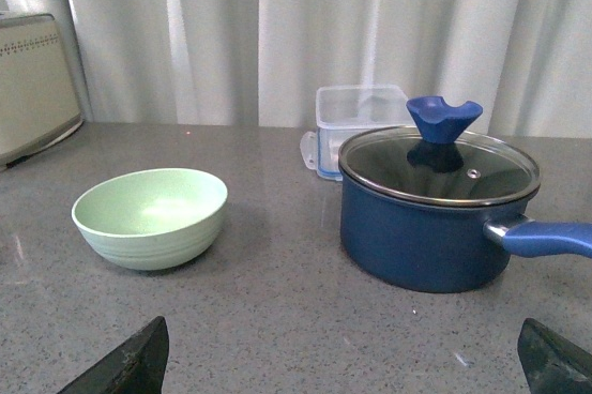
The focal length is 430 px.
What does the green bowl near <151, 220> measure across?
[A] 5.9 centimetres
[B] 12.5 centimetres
[B]
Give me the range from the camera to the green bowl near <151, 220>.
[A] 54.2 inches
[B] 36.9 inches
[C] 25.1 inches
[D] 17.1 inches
[D]
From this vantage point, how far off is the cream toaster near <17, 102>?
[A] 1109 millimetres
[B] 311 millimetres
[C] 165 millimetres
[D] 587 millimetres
[D]
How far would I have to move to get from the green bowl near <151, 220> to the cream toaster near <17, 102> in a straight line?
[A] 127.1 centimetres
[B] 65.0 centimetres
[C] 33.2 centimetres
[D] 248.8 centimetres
[C]
